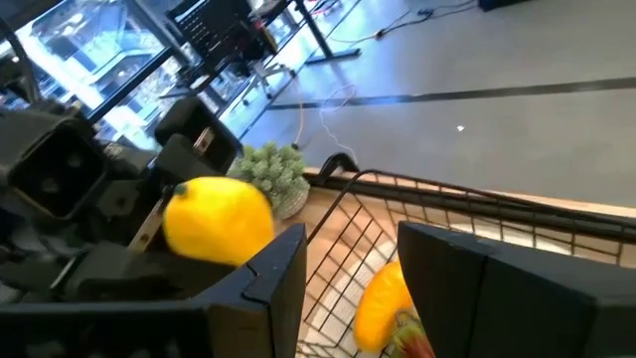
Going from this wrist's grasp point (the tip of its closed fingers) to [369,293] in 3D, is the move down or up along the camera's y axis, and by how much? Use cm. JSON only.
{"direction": "down", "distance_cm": 10.9}

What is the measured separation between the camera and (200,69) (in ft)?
7.109

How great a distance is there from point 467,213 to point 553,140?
136.0cm

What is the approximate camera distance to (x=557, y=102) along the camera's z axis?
159.4 cm

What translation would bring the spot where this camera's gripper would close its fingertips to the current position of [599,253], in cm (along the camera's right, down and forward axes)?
(27.4, 5.6, 22.1)

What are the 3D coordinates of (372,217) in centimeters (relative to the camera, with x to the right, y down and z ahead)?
(7.7, 5.9, 51.9)

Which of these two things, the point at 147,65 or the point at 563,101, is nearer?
the point at 563,101

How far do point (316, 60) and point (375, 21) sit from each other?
74.9cm

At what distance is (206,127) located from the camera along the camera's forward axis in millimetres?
240

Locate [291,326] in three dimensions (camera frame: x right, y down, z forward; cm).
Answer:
(-0.8, 3.5, 7.7)

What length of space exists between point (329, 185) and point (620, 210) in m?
0.406

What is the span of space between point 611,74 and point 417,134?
0.952 meters

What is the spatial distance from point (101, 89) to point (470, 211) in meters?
3.829

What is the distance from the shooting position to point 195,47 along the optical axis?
2002 millimetres

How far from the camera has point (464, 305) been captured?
6.7cm

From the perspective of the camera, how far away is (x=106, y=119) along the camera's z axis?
10.436 feet

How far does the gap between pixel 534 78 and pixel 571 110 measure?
1.169 ft

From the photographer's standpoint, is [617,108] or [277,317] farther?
[617,108]

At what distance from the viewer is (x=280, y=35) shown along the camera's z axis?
3.593m

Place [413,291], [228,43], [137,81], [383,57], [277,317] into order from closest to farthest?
[277,317] → [413,291] → [228,43] → [383,57] → [137,81]

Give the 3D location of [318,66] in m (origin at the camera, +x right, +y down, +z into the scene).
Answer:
(-0.064, -1.237, 3.479)

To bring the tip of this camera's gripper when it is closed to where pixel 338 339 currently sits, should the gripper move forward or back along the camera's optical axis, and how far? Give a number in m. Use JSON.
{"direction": "forward", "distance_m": 0.302}

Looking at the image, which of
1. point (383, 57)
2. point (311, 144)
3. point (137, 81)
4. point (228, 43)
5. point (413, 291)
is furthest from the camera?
point (137, 81)

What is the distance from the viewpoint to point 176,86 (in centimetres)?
235.8

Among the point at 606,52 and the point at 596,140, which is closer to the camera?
the point at 596,140

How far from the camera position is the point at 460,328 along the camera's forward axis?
2.72 inches

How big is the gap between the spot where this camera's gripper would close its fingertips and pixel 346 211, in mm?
452
